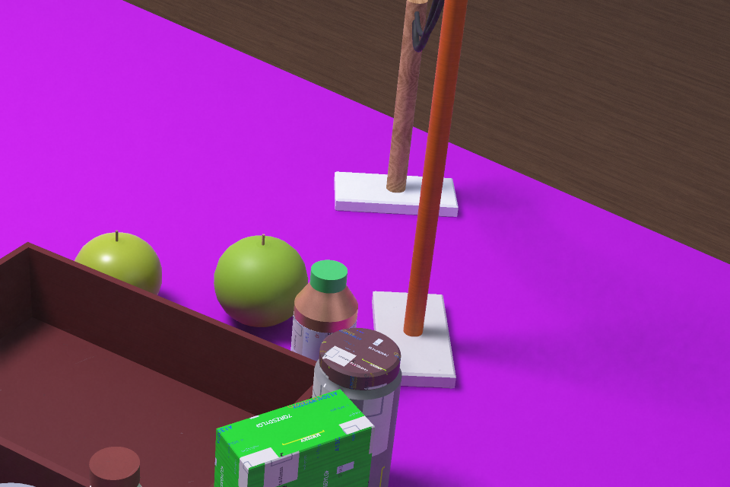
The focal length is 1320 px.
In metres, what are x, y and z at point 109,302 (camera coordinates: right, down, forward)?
(-0.214, 0.049, 1.103)

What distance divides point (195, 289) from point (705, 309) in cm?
49.0

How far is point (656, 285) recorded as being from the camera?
4.271 ft

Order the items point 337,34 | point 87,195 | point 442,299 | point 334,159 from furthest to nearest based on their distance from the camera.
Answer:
1. point 337,34
2. point 334,159
3. point 87,195
4. point 442,299

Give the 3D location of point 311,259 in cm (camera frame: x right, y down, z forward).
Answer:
(-5.2, 1.6, 128.7)

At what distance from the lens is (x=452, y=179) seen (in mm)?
1422

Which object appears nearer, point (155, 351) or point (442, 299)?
point (155, 351)

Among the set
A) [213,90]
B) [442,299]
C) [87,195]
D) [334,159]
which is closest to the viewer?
[442,299]

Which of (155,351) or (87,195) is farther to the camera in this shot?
(87,195)

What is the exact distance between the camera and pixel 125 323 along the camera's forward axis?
1104 mm

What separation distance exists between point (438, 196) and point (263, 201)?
32.7 centimetres

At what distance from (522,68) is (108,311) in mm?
2899

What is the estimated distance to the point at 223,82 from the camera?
161.0cm

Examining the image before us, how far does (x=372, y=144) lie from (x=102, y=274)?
1.595 feet

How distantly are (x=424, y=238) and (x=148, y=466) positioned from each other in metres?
0.297

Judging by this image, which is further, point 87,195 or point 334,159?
point 334,159

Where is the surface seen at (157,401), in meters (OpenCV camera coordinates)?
(-0.170, 0.129, 1.079)

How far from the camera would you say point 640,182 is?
3326mm

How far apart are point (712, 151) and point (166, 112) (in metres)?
2.299

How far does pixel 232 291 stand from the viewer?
1144 mm

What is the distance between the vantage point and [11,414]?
1.049 metres

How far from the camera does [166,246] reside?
1.284 meters

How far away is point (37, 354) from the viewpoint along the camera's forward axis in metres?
1.117
